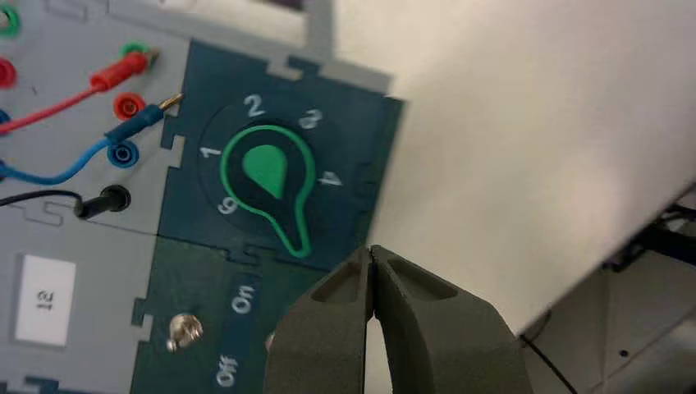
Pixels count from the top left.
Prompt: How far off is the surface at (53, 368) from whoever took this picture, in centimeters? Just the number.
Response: 19.4

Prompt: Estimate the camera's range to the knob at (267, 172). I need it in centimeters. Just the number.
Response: 16.3

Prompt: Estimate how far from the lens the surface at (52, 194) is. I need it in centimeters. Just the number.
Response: 17.5

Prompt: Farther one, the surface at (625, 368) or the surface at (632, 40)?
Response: surface at (625, 368)

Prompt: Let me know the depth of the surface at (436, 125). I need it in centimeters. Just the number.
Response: 27.9

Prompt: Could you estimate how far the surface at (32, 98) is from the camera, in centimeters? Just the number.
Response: 16.5

